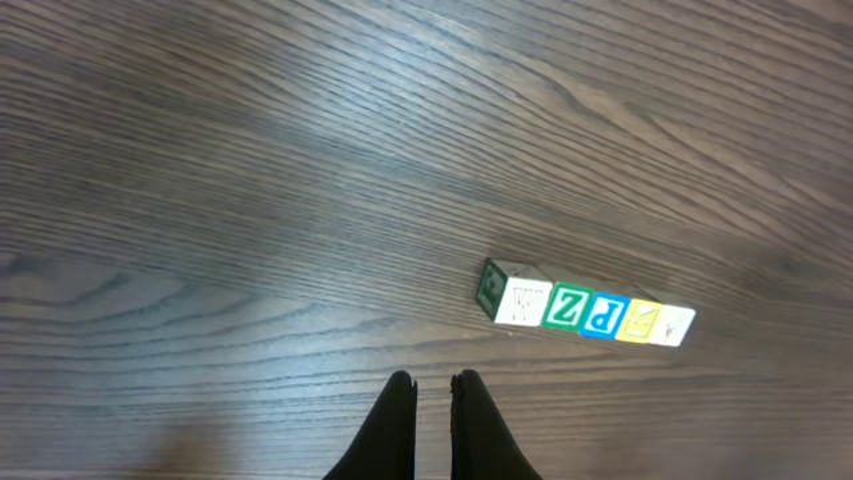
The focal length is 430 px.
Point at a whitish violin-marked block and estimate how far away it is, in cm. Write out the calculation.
Pixel: (513, 291)
Opposite edges: (479, 288), (547, 299)
Size in the image = sqrt((547 - 479)**2 + (299 - 288)**2) = 69 px
True size ~ 4.0 cm
Depth = focal length * true size / size in the image = 430 * 4.0 / 69 = 24.9 cm
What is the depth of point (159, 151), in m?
0.196
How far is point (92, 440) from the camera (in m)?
0.232
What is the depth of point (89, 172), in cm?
19.1
